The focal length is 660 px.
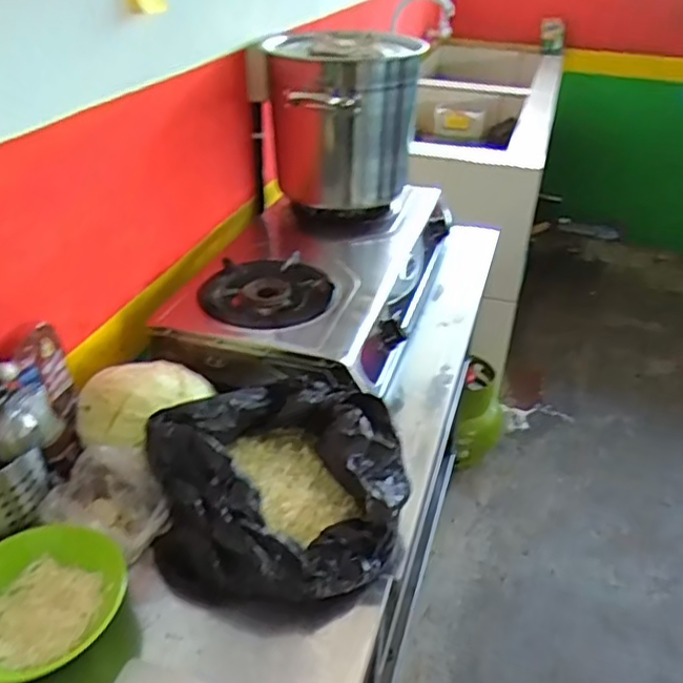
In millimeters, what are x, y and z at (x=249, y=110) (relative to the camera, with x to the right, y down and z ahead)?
(-173, -434, 1239)

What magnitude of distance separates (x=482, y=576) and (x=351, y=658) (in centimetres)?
107.2

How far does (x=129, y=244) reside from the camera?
103.4 cm

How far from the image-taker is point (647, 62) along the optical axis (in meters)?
2.446

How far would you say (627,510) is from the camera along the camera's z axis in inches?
70.18

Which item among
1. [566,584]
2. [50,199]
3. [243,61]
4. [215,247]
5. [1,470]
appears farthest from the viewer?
[566,584]

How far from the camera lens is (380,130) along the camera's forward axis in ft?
3.826

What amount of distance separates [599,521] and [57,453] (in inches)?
56.47

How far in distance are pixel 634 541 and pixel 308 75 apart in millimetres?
1407

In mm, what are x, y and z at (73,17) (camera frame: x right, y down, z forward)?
(-359, -433, 879)

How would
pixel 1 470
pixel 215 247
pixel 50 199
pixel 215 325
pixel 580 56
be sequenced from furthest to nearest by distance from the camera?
pixel 580 56 → pixel 215 247 → pixel 215 325 → pixel 50 199 → pixel 1 470

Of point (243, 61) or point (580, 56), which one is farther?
point (580, 56)

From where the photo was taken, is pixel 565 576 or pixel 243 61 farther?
pixel 565 576

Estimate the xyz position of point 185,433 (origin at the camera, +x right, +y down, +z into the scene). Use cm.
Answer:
(-17.6, 10.3, 74.0)

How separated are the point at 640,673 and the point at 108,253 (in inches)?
54.72

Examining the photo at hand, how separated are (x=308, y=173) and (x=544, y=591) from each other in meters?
1.121

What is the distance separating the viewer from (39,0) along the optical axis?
0.858 metres

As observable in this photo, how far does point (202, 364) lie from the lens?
98.7 centimetres

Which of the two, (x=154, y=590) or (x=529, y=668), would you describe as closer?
(x=154, y=590)

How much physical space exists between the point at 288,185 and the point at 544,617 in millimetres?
1132

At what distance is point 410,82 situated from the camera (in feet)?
3.753

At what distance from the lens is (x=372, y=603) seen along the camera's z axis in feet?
2.517

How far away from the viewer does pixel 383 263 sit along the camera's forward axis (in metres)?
1.301
